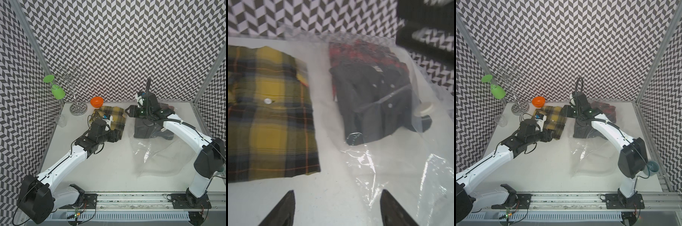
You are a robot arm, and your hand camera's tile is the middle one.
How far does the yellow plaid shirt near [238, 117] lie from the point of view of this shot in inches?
9.9
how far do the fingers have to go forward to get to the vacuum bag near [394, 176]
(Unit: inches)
6.7
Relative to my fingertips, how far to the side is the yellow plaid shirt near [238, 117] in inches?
left by 7.0
